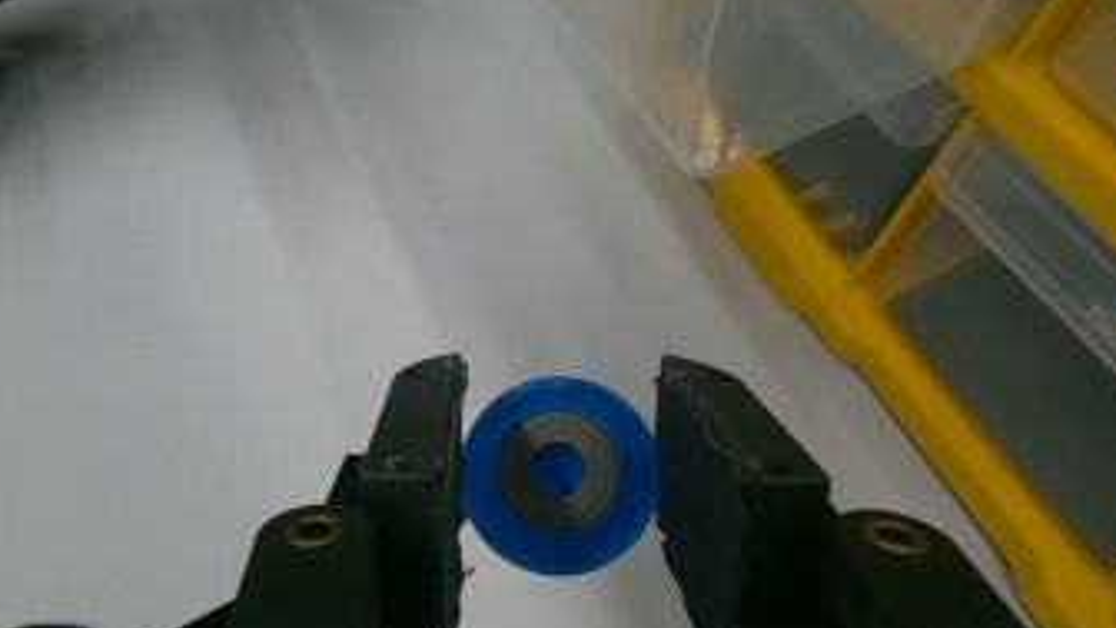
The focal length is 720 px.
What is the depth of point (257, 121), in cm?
32.9
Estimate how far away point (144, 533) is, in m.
0.249
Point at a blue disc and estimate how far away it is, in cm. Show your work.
Location: (559, 446)
Edge pixels: (559, 377), (559, 573)
Size in pixels = 573 - 377 = 196 px
Real size ≈ 2.4 cm
Depth = focal length · real size / size in pixels = 720 · 2.4 / 196 = 8.8 cm
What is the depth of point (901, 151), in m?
0.208
